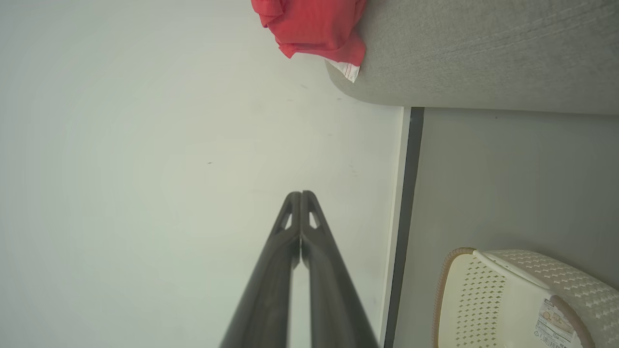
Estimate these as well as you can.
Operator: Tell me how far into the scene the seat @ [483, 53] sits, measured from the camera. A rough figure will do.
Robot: 16 cm
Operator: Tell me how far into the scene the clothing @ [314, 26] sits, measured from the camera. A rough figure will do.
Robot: 24 cm
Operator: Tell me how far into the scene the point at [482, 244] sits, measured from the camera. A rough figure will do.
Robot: 50 cm
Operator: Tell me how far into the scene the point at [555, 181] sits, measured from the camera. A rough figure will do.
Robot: 37 cm
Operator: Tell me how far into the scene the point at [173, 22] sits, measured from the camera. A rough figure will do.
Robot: 50 cm
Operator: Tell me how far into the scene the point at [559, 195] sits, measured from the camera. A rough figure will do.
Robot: 37 cm
